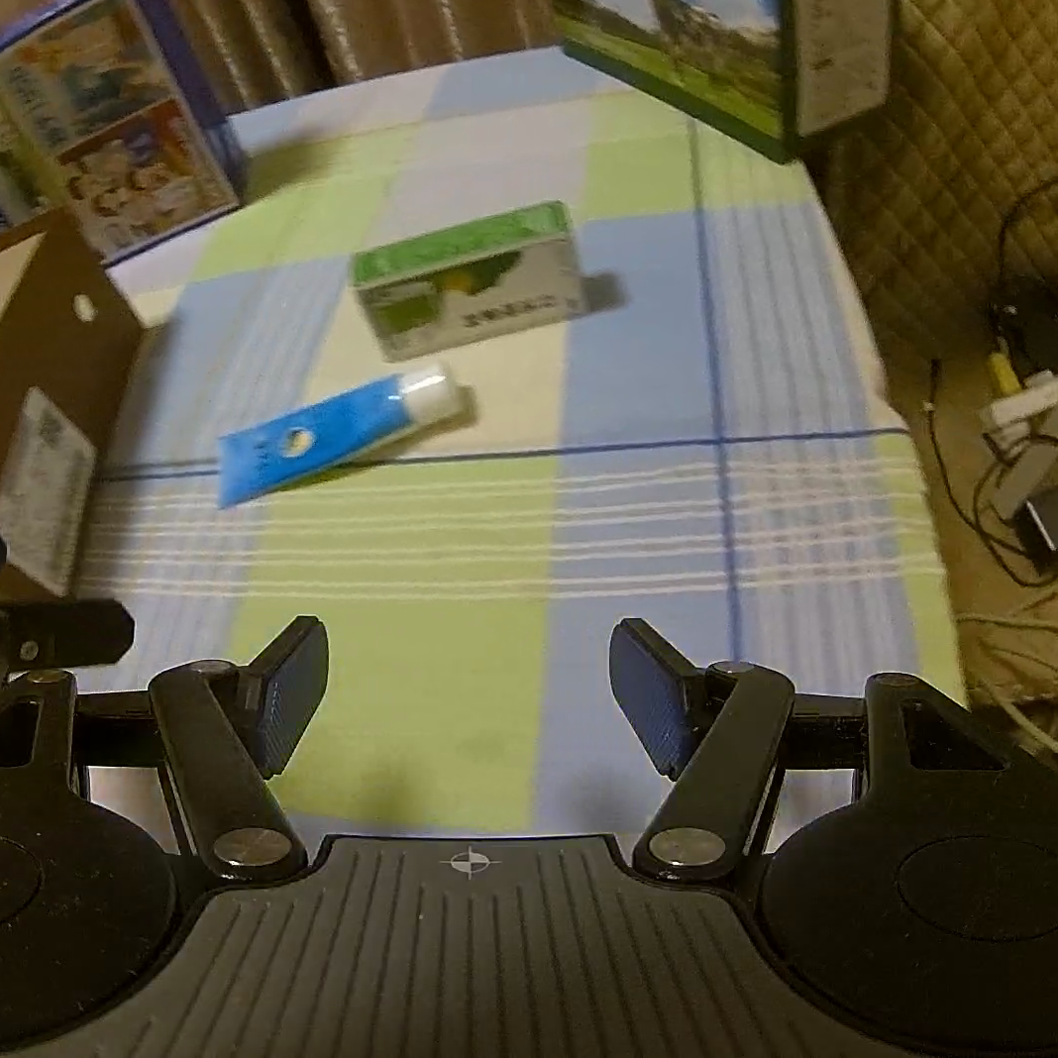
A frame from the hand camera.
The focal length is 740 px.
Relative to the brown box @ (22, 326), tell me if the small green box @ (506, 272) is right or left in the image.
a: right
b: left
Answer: a: right
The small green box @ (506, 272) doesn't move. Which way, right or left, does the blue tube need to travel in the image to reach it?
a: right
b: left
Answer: a: right
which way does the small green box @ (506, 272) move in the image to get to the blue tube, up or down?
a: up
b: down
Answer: b: down
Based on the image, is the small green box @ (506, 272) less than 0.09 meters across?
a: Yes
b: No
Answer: a: Yes
